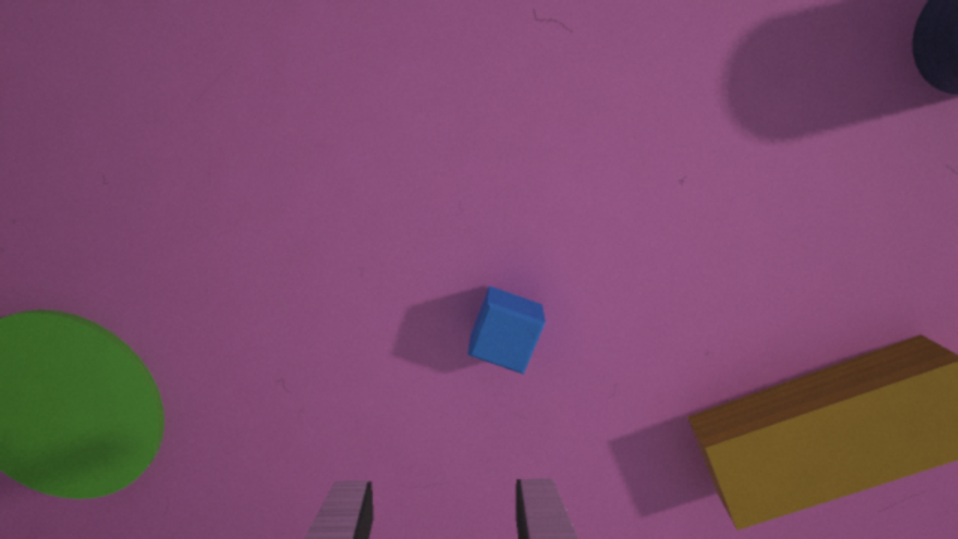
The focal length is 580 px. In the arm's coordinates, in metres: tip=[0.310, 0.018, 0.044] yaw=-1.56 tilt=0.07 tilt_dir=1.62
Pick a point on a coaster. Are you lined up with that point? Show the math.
Coaster: pixel (74, 406)
Where the gripper would land: (470, 328)
Gap right in the image ≈ -0.163 m
Gap up in the image ≈ -0.036 m
Image right, in the arm's axes = (cos(yaw), sin(yaw)) = (cos(-1.56), sin(-1.56)) = (0.011, -1.000)
Image up, in the arm's axes = (-sin(yaw), cos(yaw)) = (1.000, 0.011)
Move = gap right × image right + gap up × image up = -0.163 × (0.011, -1.000) + (-0.036) × (1.000, 0.011) = (-0.038, 0.163) m
Goal = tip + move = (0.310, 0.018) + (-0.038, 0.163) = (0.272, 0.181) m
Distance to move = √((-0.038)² + 0.163²) = 0.167 m
Lined up (within 0.02 m)? 0.167 ≥ 0.02, so no
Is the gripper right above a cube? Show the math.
Cube: pixel (506, 330)
Where the gripper would land: (470, 328)
Gap right in the image ≈ 0.014 m
Gap up in the image ≈ 0.008 m
Image right, in the arm's axes = (cos(yaw), sin(yaw)) = (cos(-1.56), sin(-1.56)) = (0.011, -1.000)
Image up, in the arm's axes = (-sin(yaw), cos(yaw)) = (1.000, 0.011)
Move = gap right × image right + gap up × image up = 0.014 × (0.011, -1.000) + 0.008 × (1.000, 0.011) = (0.008, -0.014) m
Goal = tip + move = (0.310, 0.018) + (0.008, -0.014) = (0.318, 0.004) m
Distance to move = √(0.008² + (-0.014)²) = 0.016 m
Lined up (within 0.02 m)? 0.016 < 0.02, so yes
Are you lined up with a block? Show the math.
Block: pixel (833, 431)
Where the gripper would land: (470, 328)
Gap right in the image ≈ 0.132 m
Gap up in the image ≈ -0.028 m
Image right, in the arm's axes = (cos(yaw), sin(yaw)) = (cos(-1.56), sin(-1.56)) = (0.011, -1.000)
Image up, in the arm's axes = (-sin(yaw), cos(yaw)) = (1.000, 0.011)
Move = gap right × image right + gap up × image up = 0.132 × (0.011, -1.000) + (-0.028) × (1.000, 0.011) = (-0.027, -0.132) m
Goal = tip + move = (0.310, 0.018) + (-0.027, -0.132) = (0.283, -0.114) m
Distance to move = √((-0.027)² + (-0.132)²) = 0.135 m
Lined up (within 0.02 m)? 0.135 ≥ 0.02, so no
